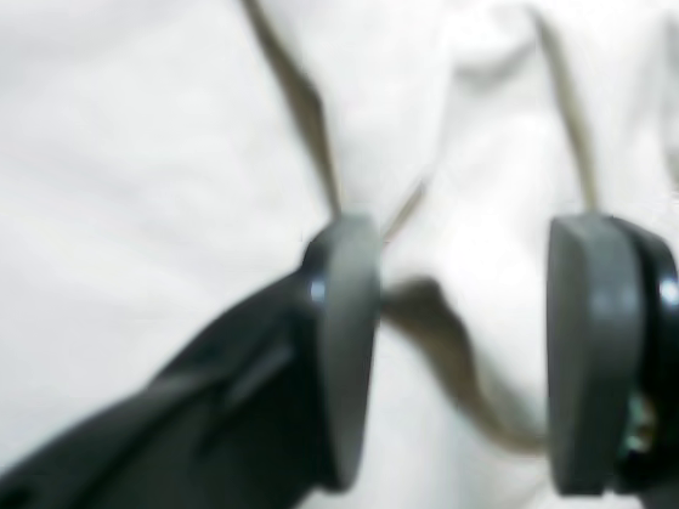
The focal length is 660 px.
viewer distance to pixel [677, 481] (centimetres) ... 8.1
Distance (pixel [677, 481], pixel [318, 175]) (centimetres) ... 11.9
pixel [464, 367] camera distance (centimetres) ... 17.5
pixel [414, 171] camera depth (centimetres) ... 17.7
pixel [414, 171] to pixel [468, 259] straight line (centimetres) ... 2.7
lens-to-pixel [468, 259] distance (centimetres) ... 17.1
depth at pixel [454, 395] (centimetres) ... 17.4
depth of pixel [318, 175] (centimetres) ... 17.7
